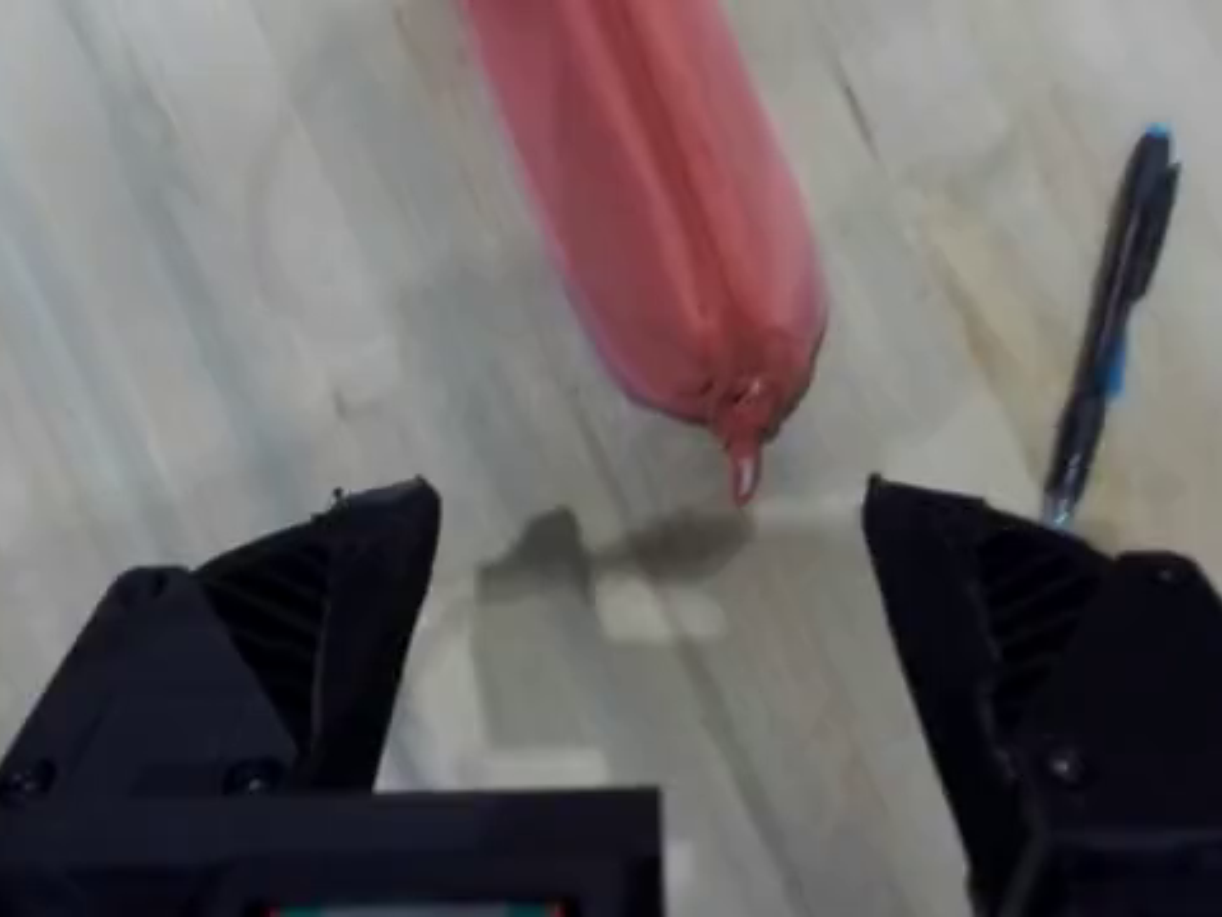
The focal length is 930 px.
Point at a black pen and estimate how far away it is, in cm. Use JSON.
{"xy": [1141, 207], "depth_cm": 31.1}
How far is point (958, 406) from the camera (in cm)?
32.1
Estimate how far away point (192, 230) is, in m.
0.340
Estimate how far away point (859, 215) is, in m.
0.325
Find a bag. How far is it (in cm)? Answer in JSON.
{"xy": [668, 194], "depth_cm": 24.7}
